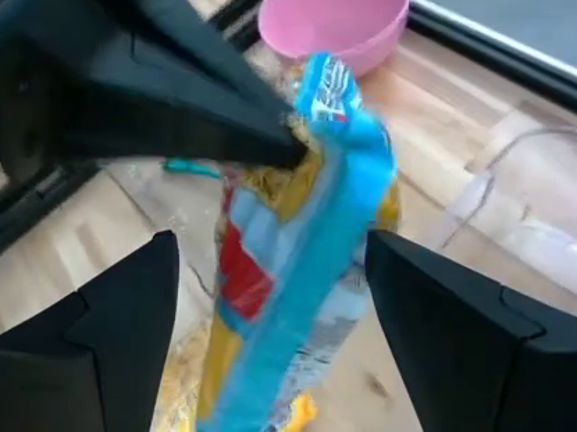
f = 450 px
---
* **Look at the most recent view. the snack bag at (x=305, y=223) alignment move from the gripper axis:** Right by 0.006 m, up by 0.007 m
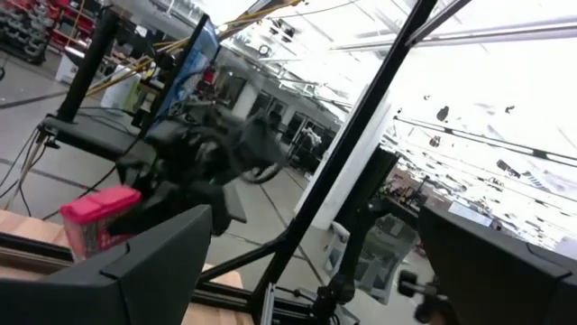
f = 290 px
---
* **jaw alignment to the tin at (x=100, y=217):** Left by 0.202 m, down by 0.093 m
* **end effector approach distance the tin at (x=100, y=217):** 0.158 m
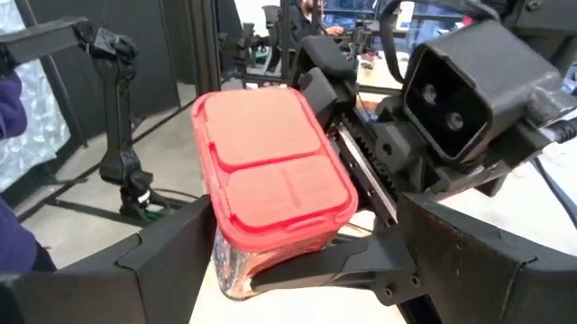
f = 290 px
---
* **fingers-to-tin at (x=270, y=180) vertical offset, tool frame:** Up by 0.020 m
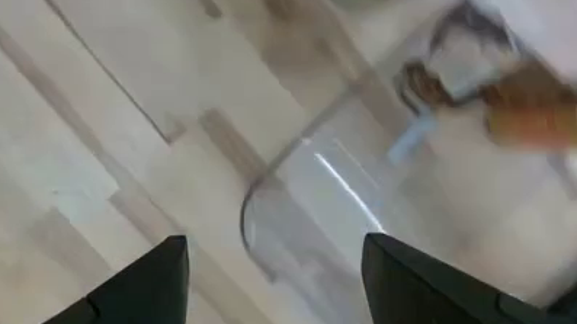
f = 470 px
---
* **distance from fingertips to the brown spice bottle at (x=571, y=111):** 0.236 m
